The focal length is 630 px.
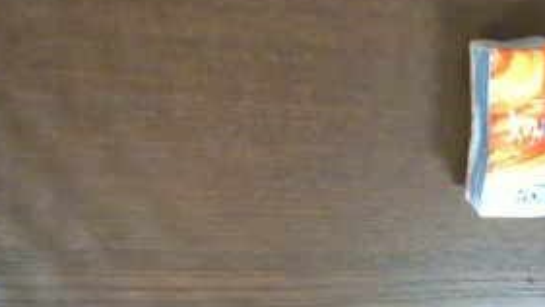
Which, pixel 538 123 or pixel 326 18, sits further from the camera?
pixel 326 18

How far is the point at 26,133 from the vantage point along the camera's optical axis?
297 millimetres

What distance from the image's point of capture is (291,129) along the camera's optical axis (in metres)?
0.292

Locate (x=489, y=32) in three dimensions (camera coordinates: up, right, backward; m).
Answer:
(0.055, 0.099, -0.278)

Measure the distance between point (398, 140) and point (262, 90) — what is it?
0.067 meters

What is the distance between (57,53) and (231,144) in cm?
8.8

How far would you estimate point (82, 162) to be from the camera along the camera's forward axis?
299 mm

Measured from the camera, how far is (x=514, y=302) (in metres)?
0.309

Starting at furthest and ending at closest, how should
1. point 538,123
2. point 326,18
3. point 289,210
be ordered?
point 289,210, point 326,18, point 538,123

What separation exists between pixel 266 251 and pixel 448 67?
0.402ft

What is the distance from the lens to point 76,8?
282mm

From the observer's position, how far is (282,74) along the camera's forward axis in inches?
11.27

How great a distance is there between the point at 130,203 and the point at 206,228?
0.123ft

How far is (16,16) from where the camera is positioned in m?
0.284

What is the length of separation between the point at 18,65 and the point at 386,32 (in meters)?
0.166

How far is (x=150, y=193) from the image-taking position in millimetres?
302

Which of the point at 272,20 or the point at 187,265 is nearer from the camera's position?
the point at 272,20

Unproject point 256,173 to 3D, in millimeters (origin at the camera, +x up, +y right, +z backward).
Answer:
(-9, -7, -298)

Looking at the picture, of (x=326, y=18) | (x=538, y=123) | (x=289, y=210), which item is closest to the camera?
(x=538, y=123)

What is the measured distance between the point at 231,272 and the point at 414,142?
10.8cm

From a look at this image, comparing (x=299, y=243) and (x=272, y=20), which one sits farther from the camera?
(x=299, y=243)

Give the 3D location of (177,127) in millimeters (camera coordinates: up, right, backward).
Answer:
(12, -43, -294)

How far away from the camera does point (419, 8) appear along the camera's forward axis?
10.89 inches
